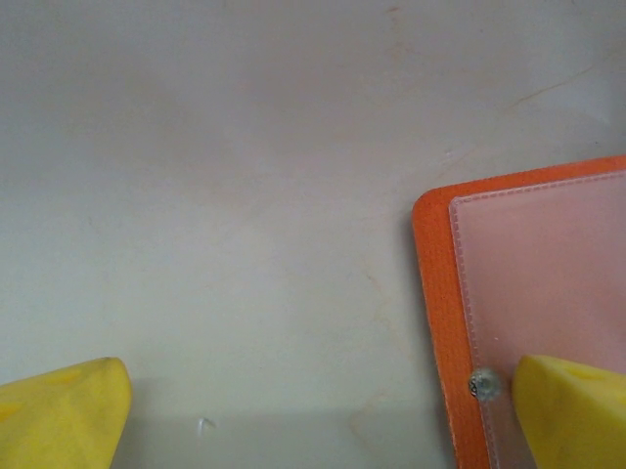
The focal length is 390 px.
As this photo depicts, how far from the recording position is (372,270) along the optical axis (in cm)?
10.7

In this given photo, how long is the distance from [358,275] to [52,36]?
115 millimetres

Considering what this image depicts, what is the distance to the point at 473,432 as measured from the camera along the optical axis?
9.7 cm

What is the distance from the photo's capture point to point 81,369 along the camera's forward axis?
84 millimetres

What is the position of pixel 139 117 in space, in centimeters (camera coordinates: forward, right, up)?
(11.1, -5.1, 3.4)

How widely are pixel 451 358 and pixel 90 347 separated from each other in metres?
0.098

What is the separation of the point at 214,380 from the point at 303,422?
1.06 inches

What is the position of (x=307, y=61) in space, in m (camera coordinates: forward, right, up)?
(0.112, -0.002, 0.050)

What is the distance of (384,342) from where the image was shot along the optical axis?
0.345 ft

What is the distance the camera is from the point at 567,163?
10.1cm

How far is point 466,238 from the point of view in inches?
3.89

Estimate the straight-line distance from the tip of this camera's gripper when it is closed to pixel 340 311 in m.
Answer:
0.019

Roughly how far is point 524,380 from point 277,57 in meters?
0.107

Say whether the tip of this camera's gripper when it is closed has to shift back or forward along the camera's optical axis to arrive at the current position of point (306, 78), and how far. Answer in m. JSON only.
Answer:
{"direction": "forward", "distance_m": 0.018}

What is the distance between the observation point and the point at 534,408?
86 mm

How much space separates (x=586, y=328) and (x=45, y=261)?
149 millimetres

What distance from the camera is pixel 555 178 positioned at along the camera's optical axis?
0.099 m

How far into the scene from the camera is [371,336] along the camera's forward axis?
10.5 centimetres

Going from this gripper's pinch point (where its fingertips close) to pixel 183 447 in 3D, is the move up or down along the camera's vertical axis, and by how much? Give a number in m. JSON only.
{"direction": "down", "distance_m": 0.024}

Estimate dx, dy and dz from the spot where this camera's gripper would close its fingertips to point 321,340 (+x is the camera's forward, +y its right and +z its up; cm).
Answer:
(1.2, 0.1, 0.6)

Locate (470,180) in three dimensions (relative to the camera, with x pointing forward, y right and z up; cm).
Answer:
(10.8, 4.4, 1.5)

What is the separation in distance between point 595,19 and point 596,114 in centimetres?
2.8
